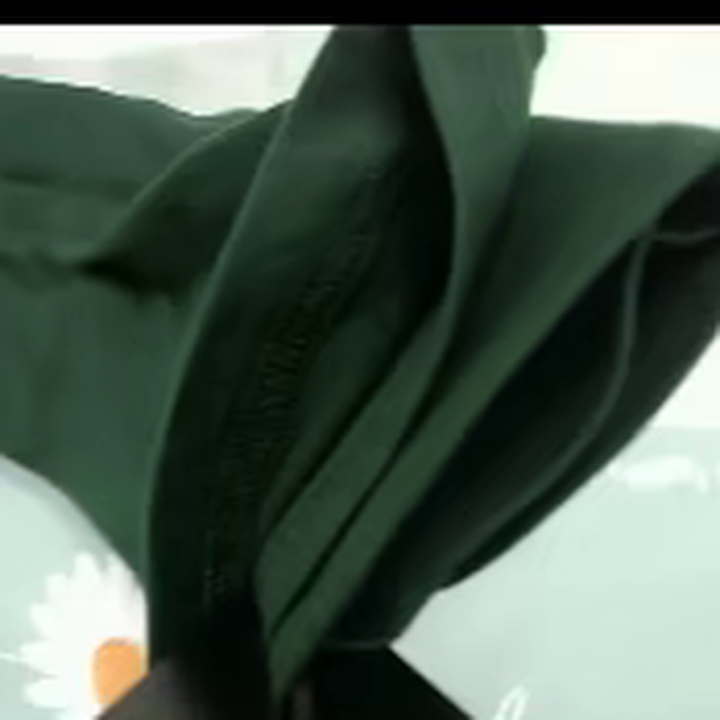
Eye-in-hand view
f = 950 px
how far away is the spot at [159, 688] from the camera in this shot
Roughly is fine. 5 in
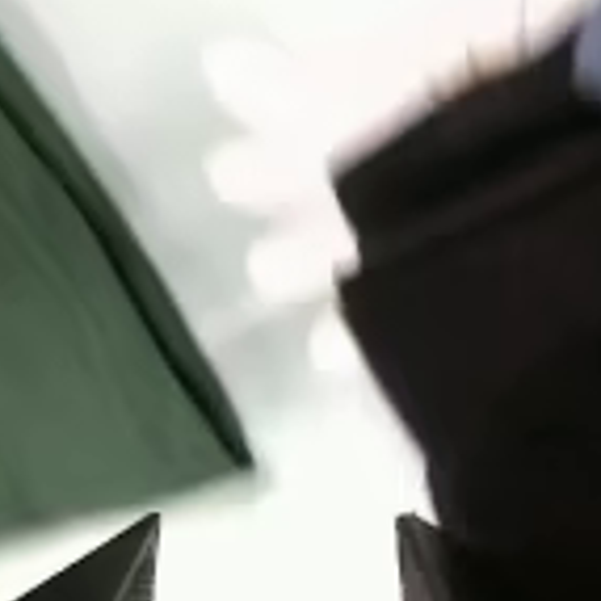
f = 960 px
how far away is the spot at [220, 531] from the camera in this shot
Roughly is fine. 10 in
